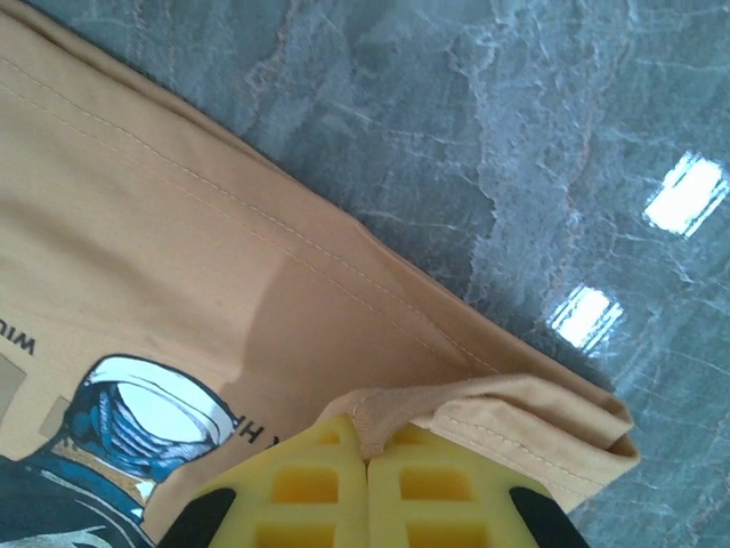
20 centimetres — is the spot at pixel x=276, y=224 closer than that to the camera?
Yep

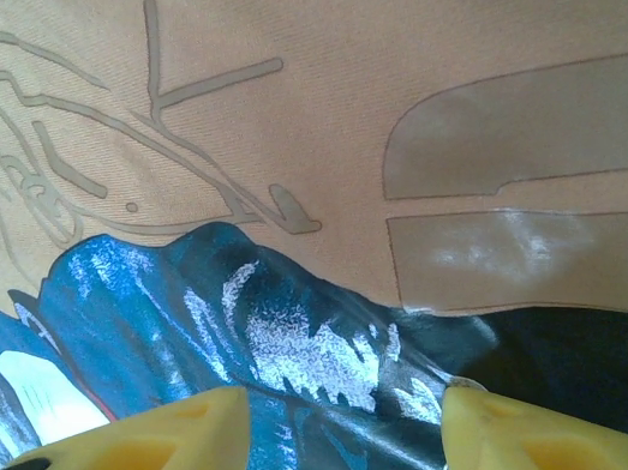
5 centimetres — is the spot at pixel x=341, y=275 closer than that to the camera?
Nope

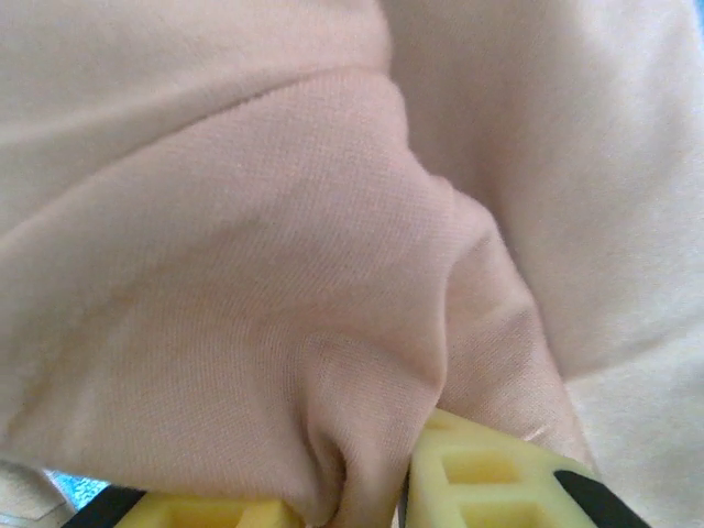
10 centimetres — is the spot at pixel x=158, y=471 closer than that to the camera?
Yep

